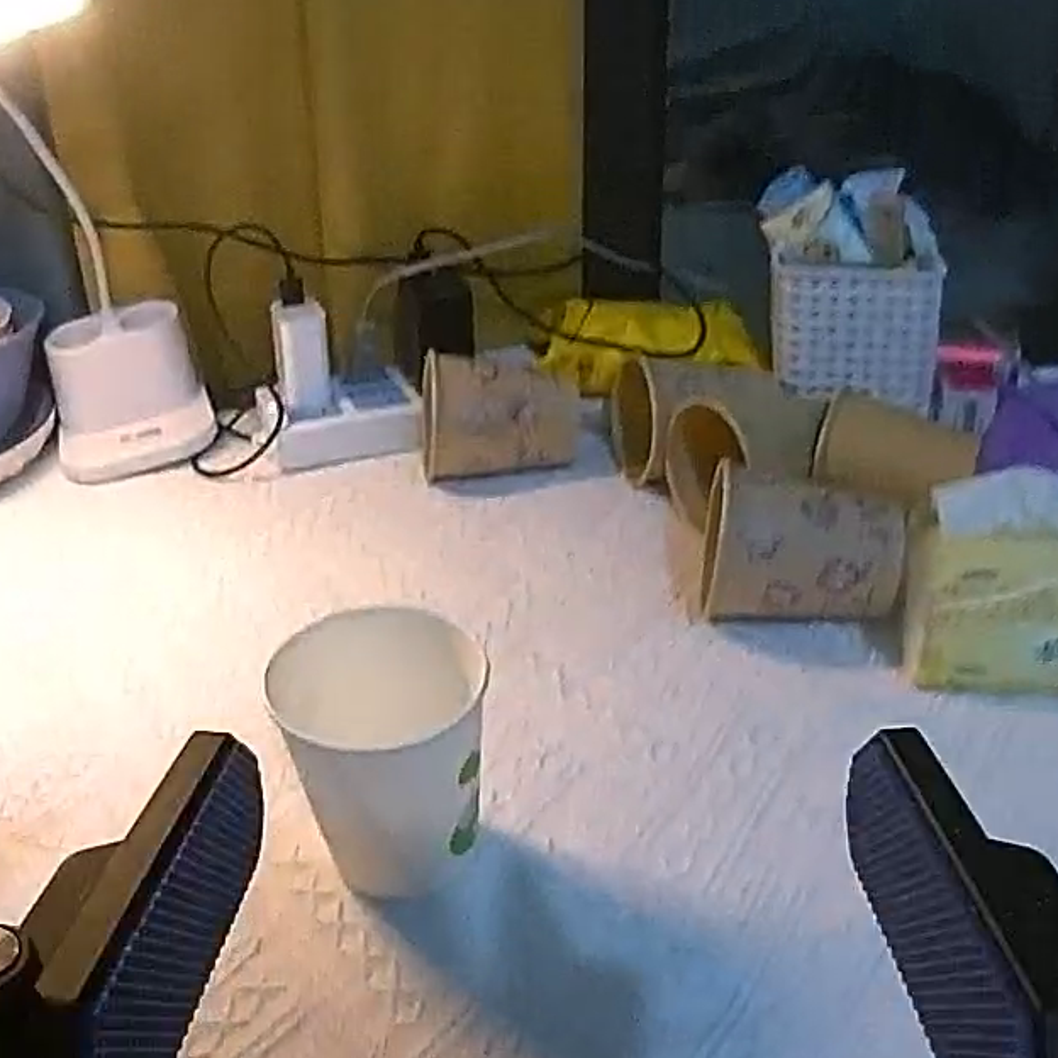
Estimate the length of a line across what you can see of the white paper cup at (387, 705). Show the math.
Physical size ≈ 9.0 cm
Edge pixels: (348, 611), (452, 858)
Apparent size = sqrt((452 - 348)^2 + (858 - 611)^2) = 268 px
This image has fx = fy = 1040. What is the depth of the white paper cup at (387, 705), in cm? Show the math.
Distance from the camera = focal length * physical size / apparent size = 1040 * 9.0 / 268 = 34.9 cm
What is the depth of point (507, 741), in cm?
40.5
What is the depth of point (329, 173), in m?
0.616
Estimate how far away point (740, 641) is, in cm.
45.9
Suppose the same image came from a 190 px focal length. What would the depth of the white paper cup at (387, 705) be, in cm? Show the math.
Distance from the camera = focal length * physical size / apparent size = 190 * 9.0 / 268 = 6.4 cm
